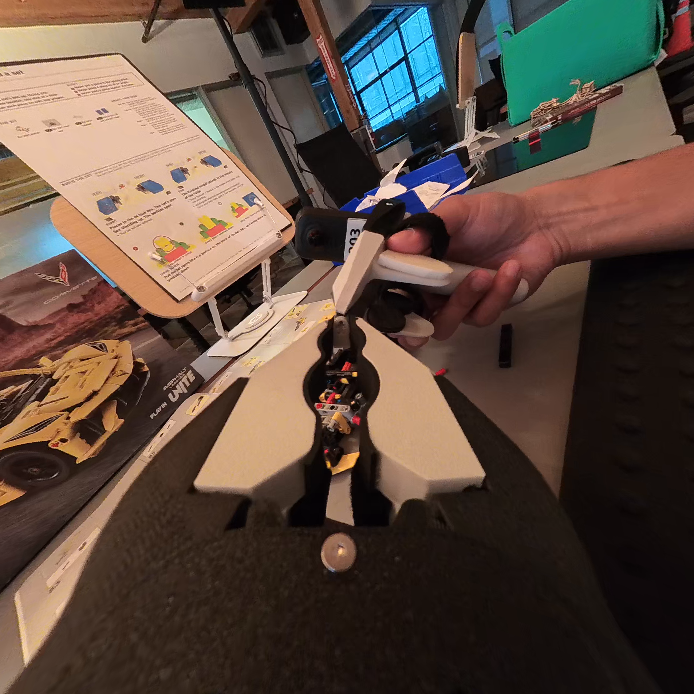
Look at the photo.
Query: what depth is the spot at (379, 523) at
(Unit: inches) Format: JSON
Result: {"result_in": 7.3}
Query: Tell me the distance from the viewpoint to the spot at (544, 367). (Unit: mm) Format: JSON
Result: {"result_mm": 226}
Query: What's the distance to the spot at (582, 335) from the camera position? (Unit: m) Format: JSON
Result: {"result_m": 0.221}
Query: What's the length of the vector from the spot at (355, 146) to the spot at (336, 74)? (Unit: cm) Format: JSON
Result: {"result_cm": 313.4}
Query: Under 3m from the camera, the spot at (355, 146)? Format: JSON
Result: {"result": true}
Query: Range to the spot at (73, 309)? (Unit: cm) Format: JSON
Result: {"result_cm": 39.3}
